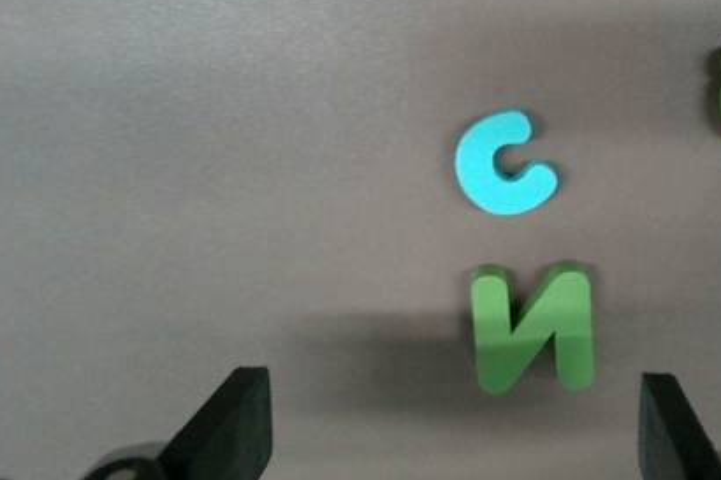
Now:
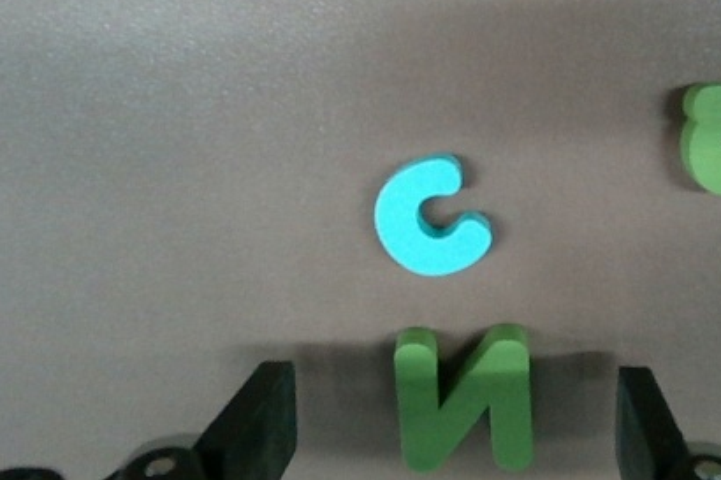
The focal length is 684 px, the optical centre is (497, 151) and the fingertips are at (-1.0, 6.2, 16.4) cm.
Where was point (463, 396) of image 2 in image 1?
[532, 323]
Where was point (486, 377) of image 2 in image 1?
[551, 306]
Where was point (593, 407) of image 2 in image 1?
[646, 336]
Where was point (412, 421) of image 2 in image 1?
[486, 346]
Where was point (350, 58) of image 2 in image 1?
[432, 27]
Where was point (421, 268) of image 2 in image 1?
[495, 208]
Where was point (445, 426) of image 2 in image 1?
[516, 349]
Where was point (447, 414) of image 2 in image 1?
[518, 338]
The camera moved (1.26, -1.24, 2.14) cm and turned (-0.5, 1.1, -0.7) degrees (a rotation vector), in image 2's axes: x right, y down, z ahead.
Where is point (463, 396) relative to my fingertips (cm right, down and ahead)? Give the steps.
In image 1: (532, 323)
Lens distortion: small
With the camera's turn undone = (532, 323) rotated by (0.5, -1.1, 0.7) degrees = (517, 317)
Parallax in y = 317 − 396 = -79 px
Pixels from centre = 317 − 151 = 166 px
Depth = (focal length × move down − pixels from centre × move ahead) / parallax = (684 × (-1.24) − 166 × 2.14) / (-79) = (-848.16 − 355.24) / (-79) = -1203.4 / (-79) = 15.2 cm
Right of the camera = (x − centre x) × depth / focal length = (463 − 497) × 15.2 / 684 = -0.8 cm
Down from the camera = (y − centre y) × depth / focal length = (396 − 151) × 15.2 / 684 = 5.4 cm
From the fingertips = (right, down, depth) − fingertips = (-0.8, 5.4, 15.2) − (-1.0, 6.2, 16.4) = (0.2, -0.8, -1.2) cm
Would closing now pinch that exact spot? yes
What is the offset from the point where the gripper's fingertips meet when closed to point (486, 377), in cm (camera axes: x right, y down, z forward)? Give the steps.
In image 1: (551, 306)
Lens distortion: small
With the camera's turn undone = (551, 306) rotated by (0.5, -1.1, 0.7) degrees = (536, 300)
Parallax in y = 300 − 377 = -77 px
Pixels from centre = 300 − 151 = 149 px
Depth = (focal length × move down − pixels from centre × move ahead) / parallax = (684 × (-1.24) − 149 × 2.14) / (-77) = (-848.16 − 318.86) / (-77) = -1167.02 / (-77) = 15.2 cm
Right of the camera = (x − centre x) × depth / focal length = (486 − 497) × 15.2 / 684 = -0.2 cm
Down from the camera = (y − centre y) × depth / focal length = (377 − 151) × 15.2 / 684 = 5.0 cm
From the fingertips = (right, down, depth) − fingertips = (-0.2, 5.0, 15.2) − (-1.0, 6.2, 16.4) = (0.8, -1.2, -1.2) cm
Would closing now pinch that exact spot? maybe
